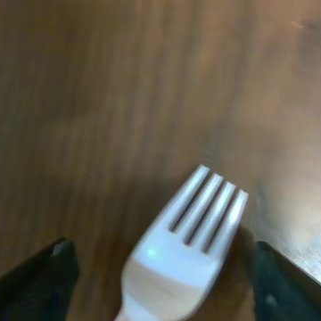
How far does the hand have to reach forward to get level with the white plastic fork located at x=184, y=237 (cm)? 0.7 cm.
